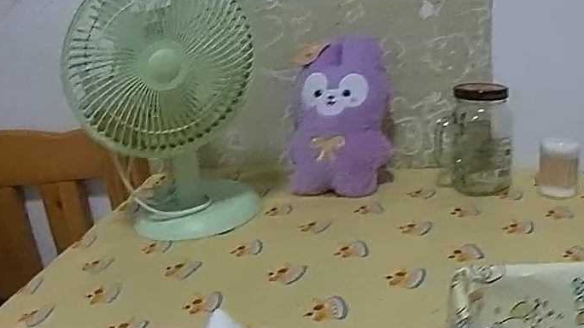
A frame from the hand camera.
Calling sorted(objects, key=lambda o: o.y) on pixel coordinates with y pointing down, which is first, the purple plush toy at pixel (341, 148) or the green desk fan at pixel (156, 67)?
=> the green desk fan
Starting at the green desk fan at pixel (156, 67) in the picture, which horizontal direction leads away from the purple plush toy at pixel (341, 148), left or right?
=> left
With 12 o'clock as straight ahead, which is closer to the direction of the green desk fan at pixel (156, 67) for a viewer at the camera looking where it looks: 3 o'clock or 9 o'clock?
=> 9 o'clock
Viewing this photo on a small screen that starts at the top and scrolls down, which of the green desk fan at pixel (156, 67) or the purple plush toy at pixel (341, 148) comes into view last?
=> the purple plush toy
